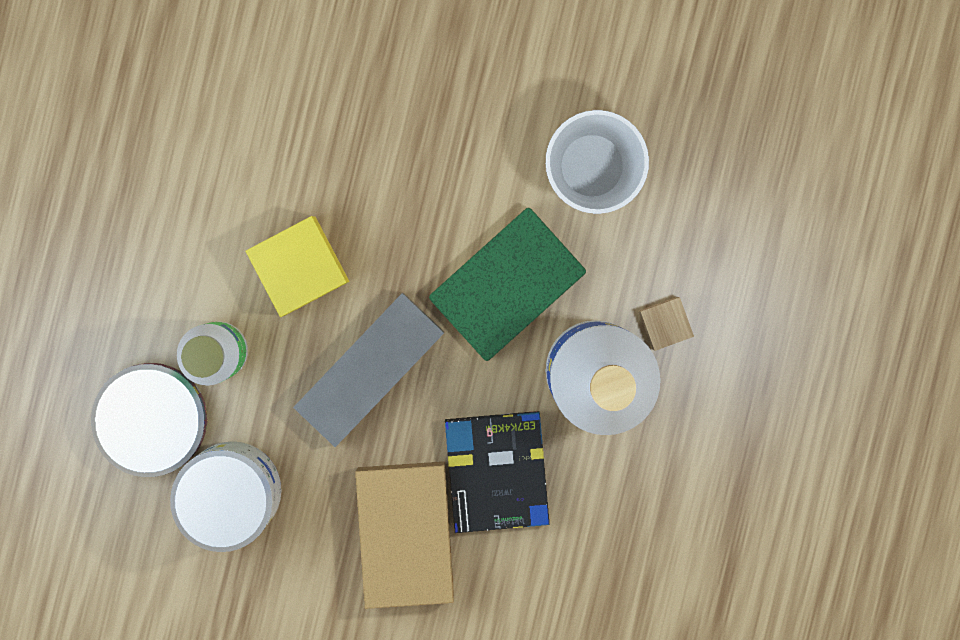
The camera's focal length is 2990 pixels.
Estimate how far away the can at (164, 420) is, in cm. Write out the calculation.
True size ≈ 8.6 cm
Opposite edges: (91, 420), (206, 420)
Size in pixels = 206 − 91 = 115 px
Depth = focal length × true size / size in pixels = 2990 × 8.6 / 115 = 223.6 cm
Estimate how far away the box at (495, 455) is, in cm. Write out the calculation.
True size ≈ 8.6 cm
Opposite edges: (492, 415), (502, 528)
Size in pixels = √((502 − 492)² + (528 − 415)²) = 113 px
Depth = focal length × true size / size in pixels = 2990 × 8.6 / 113 = 227.6 cm
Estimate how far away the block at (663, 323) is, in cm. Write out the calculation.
True size ≈ 3.1 cm
Opposite edges: (646, 330), (686, 316)
Size in pixels = √((686 − 646)² + (330 − 316)²) = 42 px
Depth = focal length × true size / size in pixels = 2990 × 3.1 / 42 = 220.7 cm
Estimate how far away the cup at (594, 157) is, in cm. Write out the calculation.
True size ≈ 7.4 cm
Opposite edges: (574, 116), (620, 207)
Size in pixels = √((620 − 574)² + (207 − 116)²) = 102 px
Depth = focal length × true size / size in pixels = 2990 × 7.4 / 102 = 216.9 cm
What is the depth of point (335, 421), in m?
2.240
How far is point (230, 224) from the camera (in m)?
2.274
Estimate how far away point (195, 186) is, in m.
2.273
